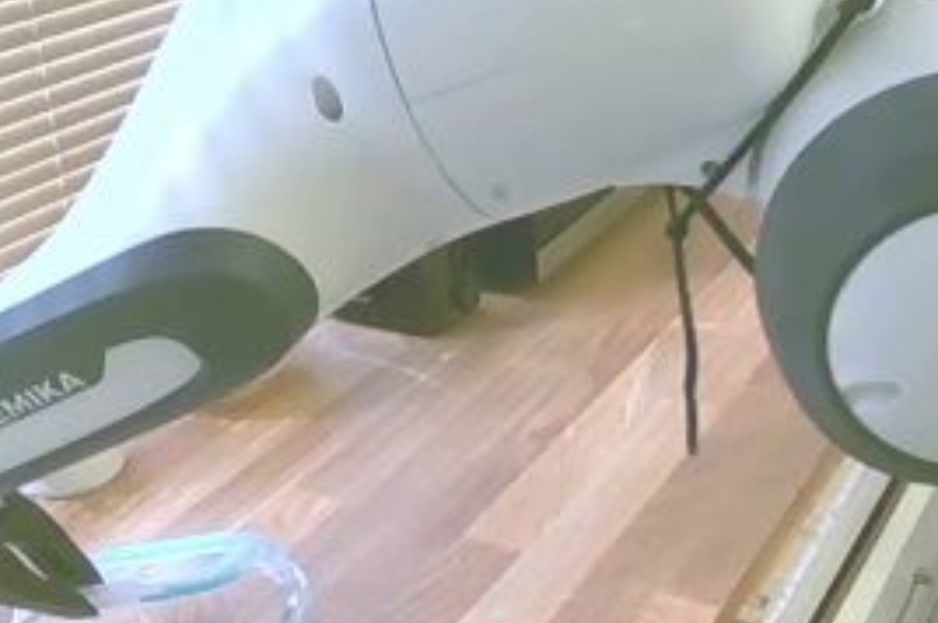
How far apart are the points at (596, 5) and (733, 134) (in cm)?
6.5
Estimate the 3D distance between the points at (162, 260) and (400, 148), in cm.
7.2
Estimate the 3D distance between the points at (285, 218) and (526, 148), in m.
0.070
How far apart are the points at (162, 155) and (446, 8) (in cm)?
8.9
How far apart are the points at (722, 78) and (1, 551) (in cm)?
46.7
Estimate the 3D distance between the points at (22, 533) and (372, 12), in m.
0.425
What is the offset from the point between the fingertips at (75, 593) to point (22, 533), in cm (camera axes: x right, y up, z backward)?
-1.4, 3.8, 4.8
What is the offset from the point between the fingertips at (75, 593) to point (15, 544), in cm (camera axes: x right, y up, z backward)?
-1.6, 3.3, 5.4
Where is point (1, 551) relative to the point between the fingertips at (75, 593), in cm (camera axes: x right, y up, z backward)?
-1.9, 3.1, 6.4
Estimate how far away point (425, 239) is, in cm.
41.2
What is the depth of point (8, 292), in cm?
39.8
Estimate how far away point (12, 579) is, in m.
0.689
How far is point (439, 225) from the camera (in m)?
0.405
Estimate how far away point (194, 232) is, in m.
0.379
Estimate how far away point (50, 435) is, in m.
0.419
